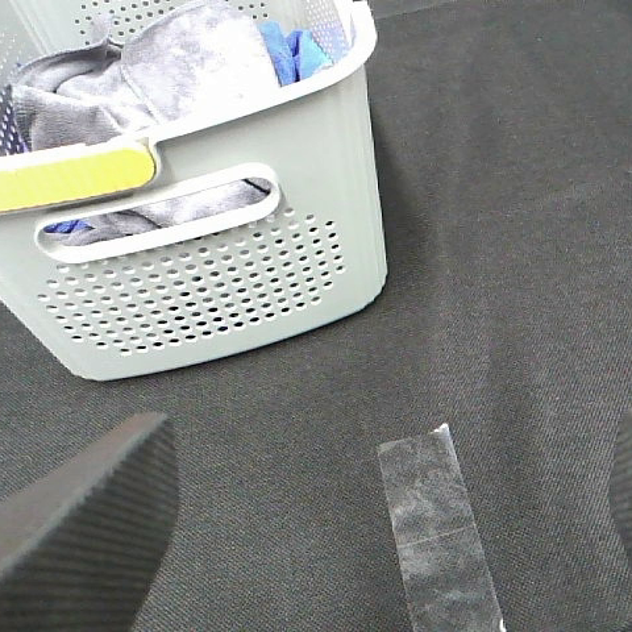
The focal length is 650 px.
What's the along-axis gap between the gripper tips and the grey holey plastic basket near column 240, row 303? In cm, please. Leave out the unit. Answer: 27.0
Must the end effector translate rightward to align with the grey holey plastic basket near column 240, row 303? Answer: No.
